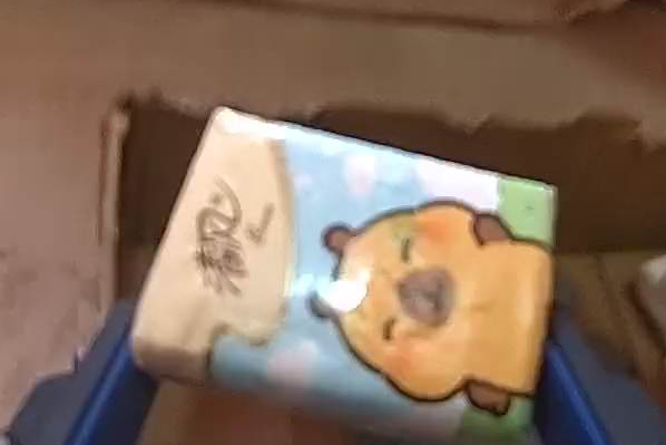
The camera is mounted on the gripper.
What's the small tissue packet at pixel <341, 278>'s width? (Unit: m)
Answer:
0.044 metres
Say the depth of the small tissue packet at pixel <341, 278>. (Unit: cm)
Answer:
10.3 centimetres
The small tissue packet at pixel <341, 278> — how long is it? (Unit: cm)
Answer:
6.3 centimetres
